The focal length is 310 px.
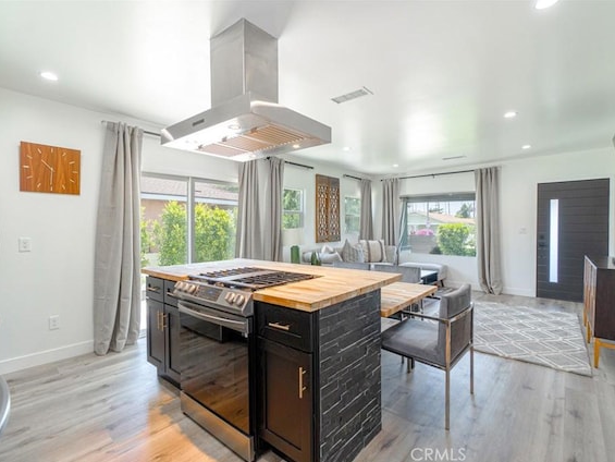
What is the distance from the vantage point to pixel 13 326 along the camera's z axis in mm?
2904

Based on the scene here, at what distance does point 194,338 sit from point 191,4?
6.48ft

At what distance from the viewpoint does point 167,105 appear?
3.14 meters

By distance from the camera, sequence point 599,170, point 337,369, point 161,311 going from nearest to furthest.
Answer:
point 337,369
point 161,311
point 599,170

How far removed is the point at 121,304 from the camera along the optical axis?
11.0ft

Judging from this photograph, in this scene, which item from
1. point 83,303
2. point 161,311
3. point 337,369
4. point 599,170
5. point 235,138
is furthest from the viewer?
point 599,170

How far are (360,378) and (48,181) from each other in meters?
3.33

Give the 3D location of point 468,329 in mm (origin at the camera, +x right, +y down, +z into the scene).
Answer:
(1220, 744, 2283)

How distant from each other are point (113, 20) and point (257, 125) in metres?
1.07

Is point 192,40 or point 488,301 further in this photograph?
point 488,301

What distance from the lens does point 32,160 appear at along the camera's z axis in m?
2.97

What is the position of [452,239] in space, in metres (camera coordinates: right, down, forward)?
(3.07, 0.17, 6.41)

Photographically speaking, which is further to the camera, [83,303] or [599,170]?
[599,170]

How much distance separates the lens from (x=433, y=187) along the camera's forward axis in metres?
6.55

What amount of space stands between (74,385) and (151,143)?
2.56 meters

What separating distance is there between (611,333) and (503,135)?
2616 millimetres

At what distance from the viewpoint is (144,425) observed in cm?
208

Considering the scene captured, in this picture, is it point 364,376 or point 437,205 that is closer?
point 364,376

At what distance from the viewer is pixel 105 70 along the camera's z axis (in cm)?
246

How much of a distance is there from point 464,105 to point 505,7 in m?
1.46

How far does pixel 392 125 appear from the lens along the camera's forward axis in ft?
12.2

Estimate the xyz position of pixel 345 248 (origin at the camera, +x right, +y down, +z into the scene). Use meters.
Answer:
(0.78, 0.36, 6.18)

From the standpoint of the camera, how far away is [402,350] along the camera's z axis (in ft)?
7.00
